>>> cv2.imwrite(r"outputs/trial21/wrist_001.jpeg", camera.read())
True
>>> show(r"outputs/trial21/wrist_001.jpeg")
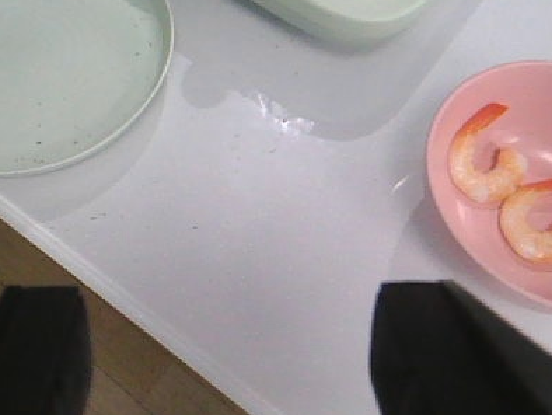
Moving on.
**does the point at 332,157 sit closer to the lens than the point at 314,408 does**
No.

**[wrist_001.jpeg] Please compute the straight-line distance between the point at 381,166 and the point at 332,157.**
2.9 centimetres.

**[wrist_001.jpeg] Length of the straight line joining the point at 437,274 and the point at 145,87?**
19.7 centimetres.

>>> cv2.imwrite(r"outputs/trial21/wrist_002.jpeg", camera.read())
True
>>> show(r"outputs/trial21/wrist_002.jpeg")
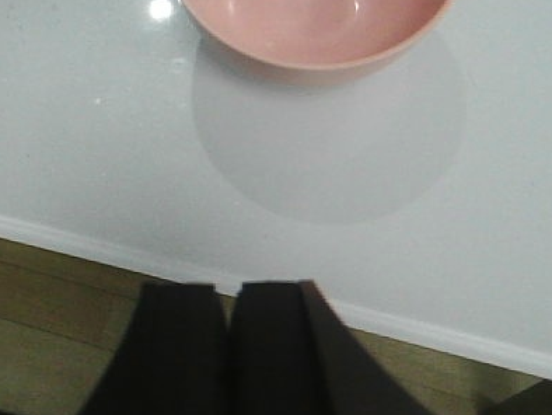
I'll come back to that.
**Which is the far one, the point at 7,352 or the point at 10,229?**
The point at 7,352.

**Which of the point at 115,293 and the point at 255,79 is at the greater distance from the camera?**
The point at 115,293.

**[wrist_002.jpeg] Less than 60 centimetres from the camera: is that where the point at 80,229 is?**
Yes.

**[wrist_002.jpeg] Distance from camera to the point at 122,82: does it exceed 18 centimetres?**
Yes.

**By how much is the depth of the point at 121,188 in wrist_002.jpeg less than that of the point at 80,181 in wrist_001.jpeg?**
5.6 centimetres.

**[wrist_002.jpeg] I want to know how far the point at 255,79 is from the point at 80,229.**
11.6 centimetres.

